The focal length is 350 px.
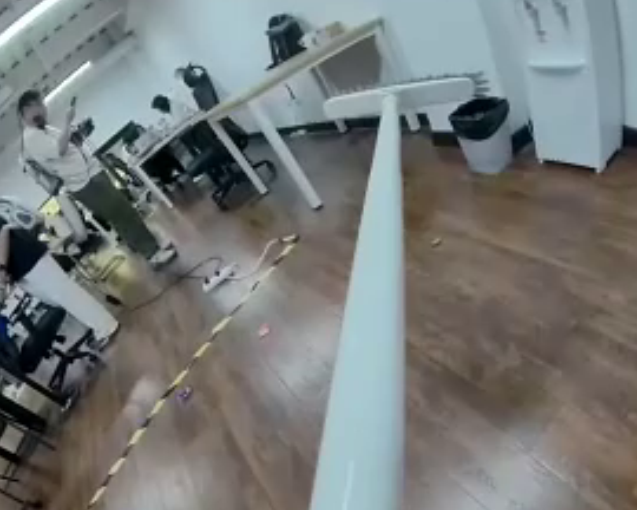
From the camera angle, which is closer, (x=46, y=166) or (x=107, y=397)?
(x=107, y=397)

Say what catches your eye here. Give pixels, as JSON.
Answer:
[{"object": "handle", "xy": [371, 367]}]

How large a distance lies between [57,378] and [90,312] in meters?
0.631

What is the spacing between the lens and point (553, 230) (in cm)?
117.2

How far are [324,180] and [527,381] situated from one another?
2013 millimetres

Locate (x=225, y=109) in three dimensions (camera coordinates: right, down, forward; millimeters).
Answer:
(-564, -898, 2237)

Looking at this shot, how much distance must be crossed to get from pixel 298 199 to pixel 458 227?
1.333 metres

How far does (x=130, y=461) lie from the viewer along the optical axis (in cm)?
137.8

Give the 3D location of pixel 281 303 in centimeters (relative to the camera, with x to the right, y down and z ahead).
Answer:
(-17.1, 21.8, 165.8)

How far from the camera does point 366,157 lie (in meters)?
2.523

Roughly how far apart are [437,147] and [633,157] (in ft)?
3.503

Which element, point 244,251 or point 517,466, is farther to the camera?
point 244,251

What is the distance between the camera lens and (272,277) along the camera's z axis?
74.42 inches

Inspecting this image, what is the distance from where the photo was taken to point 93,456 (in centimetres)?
157.8

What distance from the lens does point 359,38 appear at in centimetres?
209.7

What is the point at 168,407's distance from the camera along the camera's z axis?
1.529 m

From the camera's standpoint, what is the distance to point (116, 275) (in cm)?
399.8

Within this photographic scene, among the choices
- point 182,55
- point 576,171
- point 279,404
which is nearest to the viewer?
point 279,404
